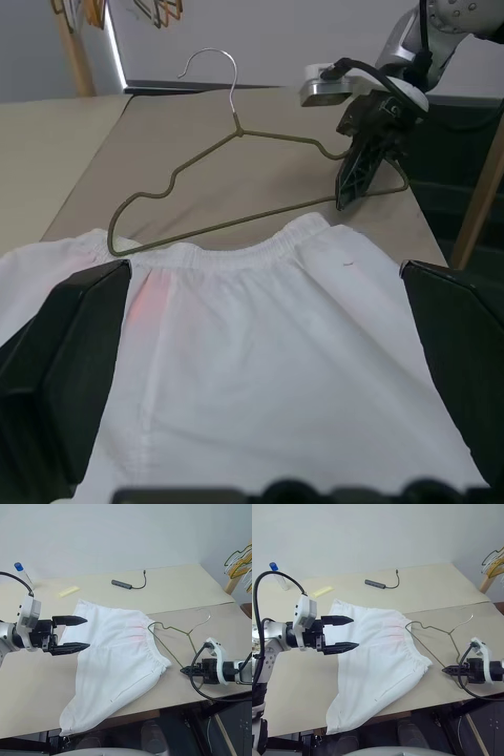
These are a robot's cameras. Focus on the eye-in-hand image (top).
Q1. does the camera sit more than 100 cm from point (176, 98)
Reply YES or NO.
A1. NO.

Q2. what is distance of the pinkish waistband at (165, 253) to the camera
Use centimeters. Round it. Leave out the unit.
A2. 36

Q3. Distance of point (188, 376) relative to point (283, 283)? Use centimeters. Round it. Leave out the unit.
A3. 11

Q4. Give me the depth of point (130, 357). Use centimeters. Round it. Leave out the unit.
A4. 28

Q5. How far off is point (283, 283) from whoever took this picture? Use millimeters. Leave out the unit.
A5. 333

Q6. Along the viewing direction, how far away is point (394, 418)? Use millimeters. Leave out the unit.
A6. 251

